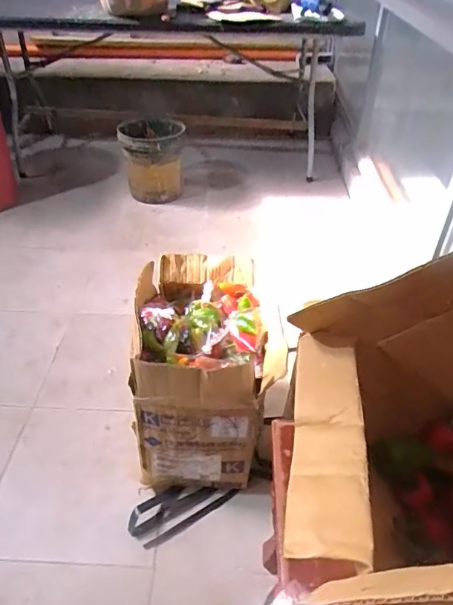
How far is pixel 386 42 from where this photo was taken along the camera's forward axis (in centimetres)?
222.5

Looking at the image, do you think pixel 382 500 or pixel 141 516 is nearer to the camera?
pixel 382 500

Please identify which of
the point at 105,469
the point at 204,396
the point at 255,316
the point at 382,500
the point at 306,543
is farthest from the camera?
the point at 105,469

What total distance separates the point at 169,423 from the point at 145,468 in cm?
18.3

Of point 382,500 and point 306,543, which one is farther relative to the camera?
point 382,500

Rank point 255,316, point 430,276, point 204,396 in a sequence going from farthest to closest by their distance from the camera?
point 255,316 → point 204,396 → point 430,276

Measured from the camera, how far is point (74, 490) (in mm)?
1115

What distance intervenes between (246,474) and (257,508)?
0.081 meters

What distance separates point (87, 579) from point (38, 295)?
108.6cm

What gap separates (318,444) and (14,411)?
3.708 ft

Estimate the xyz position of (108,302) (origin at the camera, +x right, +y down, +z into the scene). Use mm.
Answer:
(-445, 1, 1759)

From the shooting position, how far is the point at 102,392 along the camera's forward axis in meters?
1.383

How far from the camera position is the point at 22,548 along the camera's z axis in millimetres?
1009

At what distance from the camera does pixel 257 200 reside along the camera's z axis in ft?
7.775

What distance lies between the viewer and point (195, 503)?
111.2 cm

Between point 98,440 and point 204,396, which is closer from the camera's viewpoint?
point 204,396

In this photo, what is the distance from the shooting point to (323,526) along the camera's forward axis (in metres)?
0.384

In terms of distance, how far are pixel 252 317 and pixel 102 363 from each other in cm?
65.5

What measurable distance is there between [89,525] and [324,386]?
81.5 cm

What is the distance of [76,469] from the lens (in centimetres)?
116.0

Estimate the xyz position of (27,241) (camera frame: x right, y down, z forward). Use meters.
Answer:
(-0.890, -0.273, 2.089)

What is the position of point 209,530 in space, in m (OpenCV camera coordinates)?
(-0.040, 0.521, 1.072)

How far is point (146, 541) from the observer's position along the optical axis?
105.2 cm
